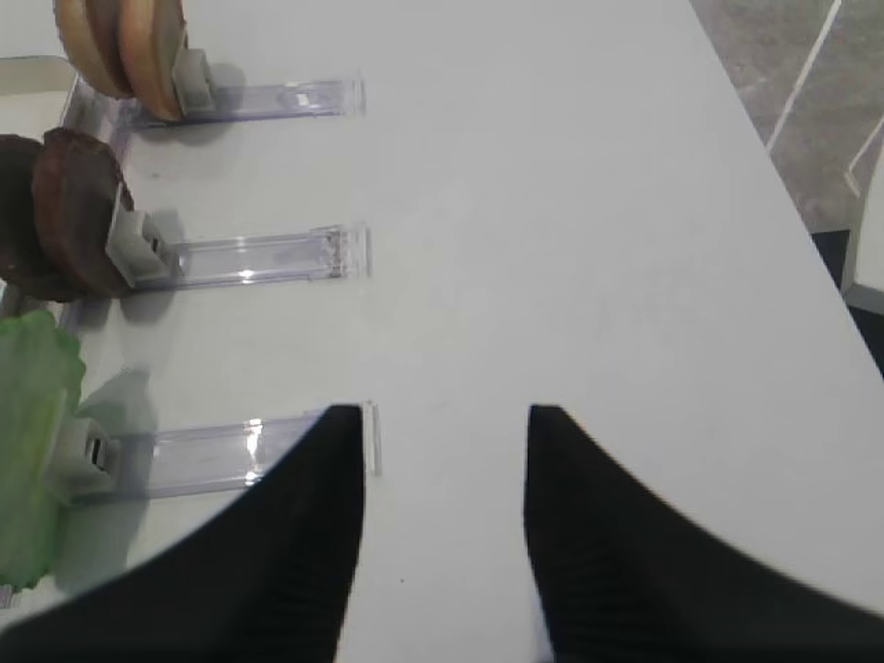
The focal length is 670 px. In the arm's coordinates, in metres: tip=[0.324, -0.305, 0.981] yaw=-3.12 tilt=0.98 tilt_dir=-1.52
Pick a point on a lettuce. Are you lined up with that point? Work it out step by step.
Lettuce: at (42, 366)
Going straight down, the gripper lands at: (462, 659)
Error right in the picture ≈ -0.182 m
Error up in the picture ≈ 0.107 m
Picture right, in the arm's axes = (cos(yaw), sin(yaw)) = (cos(-3.12), sin(-3.12)) = (-1.000, -0.022)
Picture up, in the arm's axes = (-sin(yaw), cos(yaw)) = (0.022, -1.000)
Move = error right × picture right + error up × picture up = -0.182 × (-1.000, -0.022) + 0.107 × (0.022, -1.000) = (0.184, -0.103) m
New position = tip + move = (0.324, -0.305) + (0.184, -0.103) = (0.508, -0.408) m
Length of the move = √(0.184² + (-0.103)²) = 0.211 m
Lined up (within 0.02 m)? 0.211 ≥ 0.02, so no
